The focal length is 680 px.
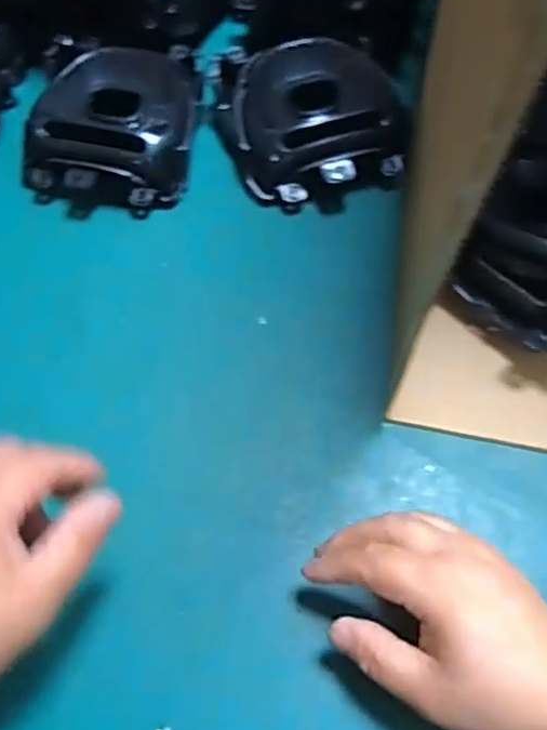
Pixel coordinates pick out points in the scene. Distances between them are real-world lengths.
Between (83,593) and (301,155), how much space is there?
33.3 centimetres

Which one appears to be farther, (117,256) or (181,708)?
(117,256)

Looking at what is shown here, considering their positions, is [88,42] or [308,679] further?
[88,42]

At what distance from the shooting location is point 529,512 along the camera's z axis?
0.412 metres

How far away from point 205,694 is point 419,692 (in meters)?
0.118

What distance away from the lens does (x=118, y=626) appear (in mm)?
391

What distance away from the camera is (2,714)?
368mm

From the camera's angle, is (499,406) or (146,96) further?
(146,96)

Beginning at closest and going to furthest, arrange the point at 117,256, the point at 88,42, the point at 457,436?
1. the point at 457,436
2. the point at 117,256
3. the point at 88,42

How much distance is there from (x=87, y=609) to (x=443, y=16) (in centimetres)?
39.8

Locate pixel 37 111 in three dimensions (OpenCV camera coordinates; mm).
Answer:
(-184, -197, 519)

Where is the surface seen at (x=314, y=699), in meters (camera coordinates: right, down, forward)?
(0.022, 0.179, 0.373)

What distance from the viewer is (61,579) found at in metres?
0.314

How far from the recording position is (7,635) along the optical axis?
11.75 inches

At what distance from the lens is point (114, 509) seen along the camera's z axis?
0.334 m

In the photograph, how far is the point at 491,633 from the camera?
0.311 m

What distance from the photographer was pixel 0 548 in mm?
301

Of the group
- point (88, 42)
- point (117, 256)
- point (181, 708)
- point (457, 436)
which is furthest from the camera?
point (88, 42)

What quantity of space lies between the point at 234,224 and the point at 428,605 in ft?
1.049

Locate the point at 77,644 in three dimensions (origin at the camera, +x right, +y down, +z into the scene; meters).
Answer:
(-0.110, 0.156, 0.387)

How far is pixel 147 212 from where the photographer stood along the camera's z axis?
1.725 feet

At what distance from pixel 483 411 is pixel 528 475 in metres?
0.047

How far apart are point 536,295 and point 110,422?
296 millimetres
